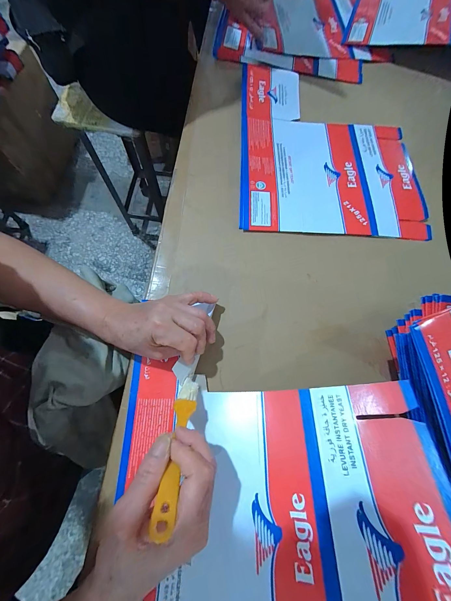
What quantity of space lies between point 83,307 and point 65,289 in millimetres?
35

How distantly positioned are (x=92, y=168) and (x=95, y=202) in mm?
159

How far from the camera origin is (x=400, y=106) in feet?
1.594

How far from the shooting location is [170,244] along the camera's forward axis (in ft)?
1.145

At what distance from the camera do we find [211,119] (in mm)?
429

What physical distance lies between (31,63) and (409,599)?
61.30 inches

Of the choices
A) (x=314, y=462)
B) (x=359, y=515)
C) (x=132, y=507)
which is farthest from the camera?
(x=314, y=462)

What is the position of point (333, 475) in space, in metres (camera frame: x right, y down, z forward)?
(0.095, 0.155, 0.213)

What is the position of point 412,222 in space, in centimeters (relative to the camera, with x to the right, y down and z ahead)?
(29.0, -12.1, 37.6)

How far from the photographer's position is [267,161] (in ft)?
1.301

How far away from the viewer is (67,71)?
48.3cm

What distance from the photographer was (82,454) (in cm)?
34.1

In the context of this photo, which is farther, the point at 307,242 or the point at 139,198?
the point at 139,198

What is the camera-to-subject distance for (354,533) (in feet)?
0.619

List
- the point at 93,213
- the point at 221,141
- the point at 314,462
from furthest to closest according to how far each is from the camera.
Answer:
the point at 93,213
the point at 221,141
the point at 314,462

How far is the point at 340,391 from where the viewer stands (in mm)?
245

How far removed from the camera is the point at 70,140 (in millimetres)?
1109

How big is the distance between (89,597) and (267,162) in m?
0.513

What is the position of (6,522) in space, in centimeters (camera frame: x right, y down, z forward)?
(-26.9, 27.3, 29.7)

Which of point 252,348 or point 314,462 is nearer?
point 314,462

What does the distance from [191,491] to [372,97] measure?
696 millimetres

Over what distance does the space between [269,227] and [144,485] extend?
328mm

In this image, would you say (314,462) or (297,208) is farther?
(297,208)
